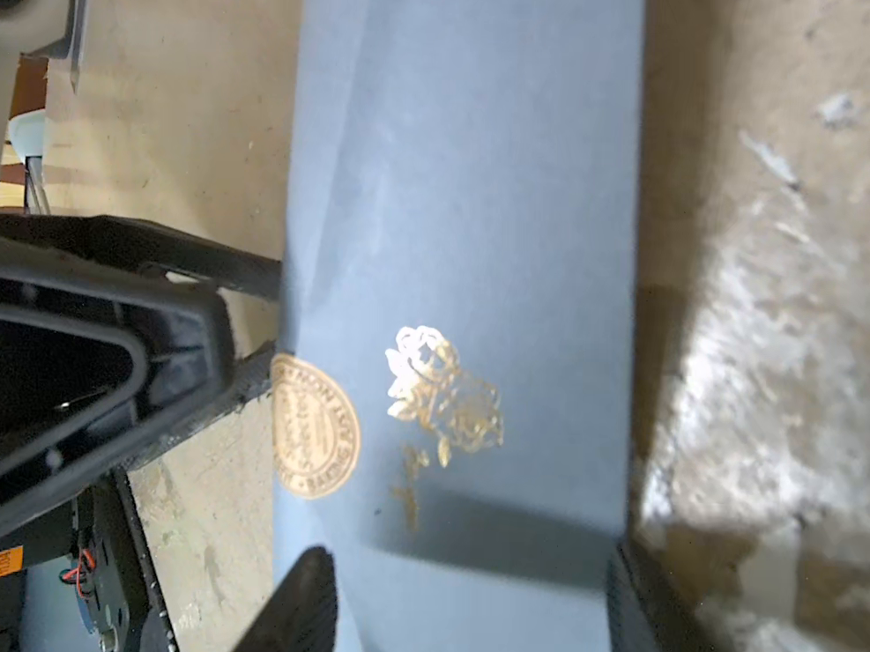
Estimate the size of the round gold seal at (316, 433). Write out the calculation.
Physical size: about 2.4 cm
Edges: (315, 368), (317, 497)
Size in the image = sqrt((317 - 315)^2 + (497 - 368)^2) = 129 px
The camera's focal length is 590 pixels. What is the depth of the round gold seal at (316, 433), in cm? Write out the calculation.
Distance = focal length * physical size / size in the image = 590 * 2.4 / 129 = 11.0 cm
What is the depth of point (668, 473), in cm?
9.2
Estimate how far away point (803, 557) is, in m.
0.078
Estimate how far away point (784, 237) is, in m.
0.079
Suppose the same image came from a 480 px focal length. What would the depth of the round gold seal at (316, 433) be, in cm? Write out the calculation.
Distance = focal length * physical size / size in the image = 480 * 2.4 / 129 = 8.9 cm
